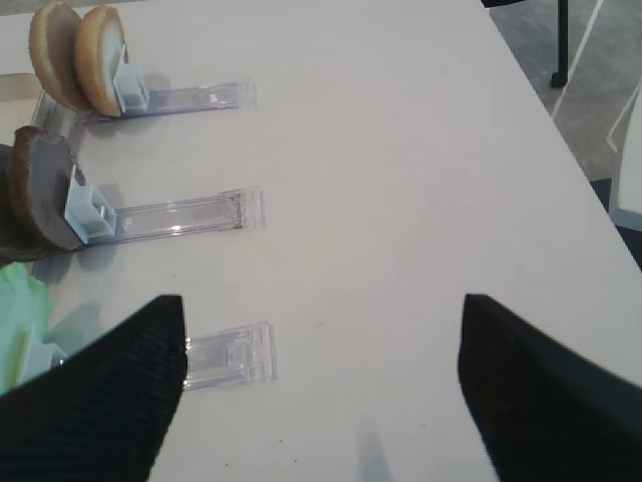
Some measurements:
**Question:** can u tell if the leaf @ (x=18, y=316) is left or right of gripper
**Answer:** Left

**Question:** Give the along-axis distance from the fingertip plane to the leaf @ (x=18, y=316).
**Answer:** 128 mm

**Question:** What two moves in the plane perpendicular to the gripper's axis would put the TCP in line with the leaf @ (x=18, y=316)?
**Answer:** Left 165 mm / down 76 mm

